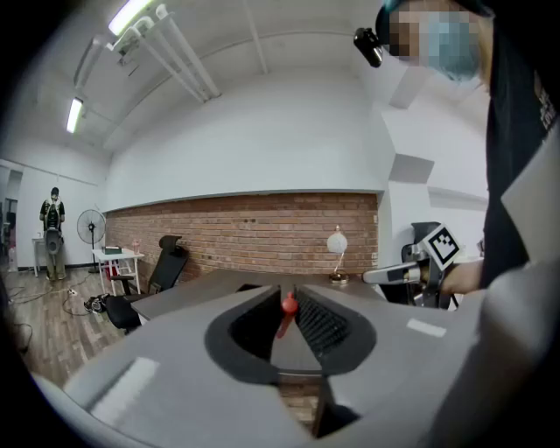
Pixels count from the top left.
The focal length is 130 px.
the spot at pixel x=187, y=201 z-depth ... 125.0 centimetres
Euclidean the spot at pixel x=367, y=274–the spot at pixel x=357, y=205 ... 93.2 centimetres
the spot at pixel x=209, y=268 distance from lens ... 114.8 centimetres
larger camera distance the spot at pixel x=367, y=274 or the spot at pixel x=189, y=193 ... The spot at pixel x=189, y=193
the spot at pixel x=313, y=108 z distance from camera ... 97.5 centimetres
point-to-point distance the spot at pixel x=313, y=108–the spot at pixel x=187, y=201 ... 158.6 centimetres
